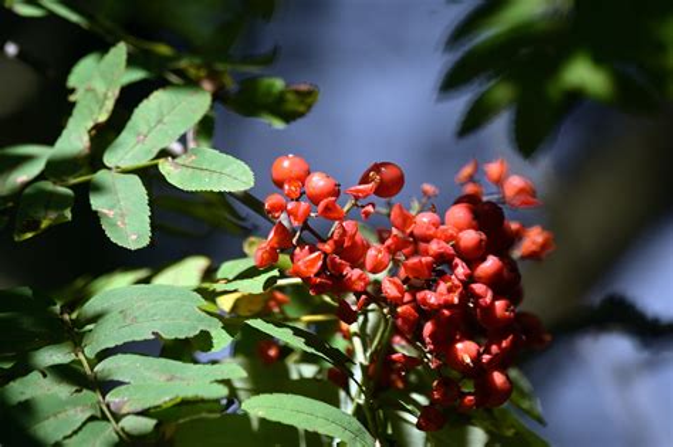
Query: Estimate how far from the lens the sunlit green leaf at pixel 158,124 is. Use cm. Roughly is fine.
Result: 40 cm.
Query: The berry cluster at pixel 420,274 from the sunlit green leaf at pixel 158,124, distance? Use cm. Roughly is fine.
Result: 8 cm.
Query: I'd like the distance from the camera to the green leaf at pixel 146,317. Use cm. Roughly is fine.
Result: 36 cm.
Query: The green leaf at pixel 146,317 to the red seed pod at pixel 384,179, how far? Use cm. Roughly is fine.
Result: 7 cm.
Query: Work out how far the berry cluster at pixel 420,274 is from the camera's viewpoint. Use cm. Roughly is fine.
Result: 37 cm.
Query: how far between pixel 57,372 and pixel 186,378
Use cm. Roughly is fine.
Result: 3 cm.
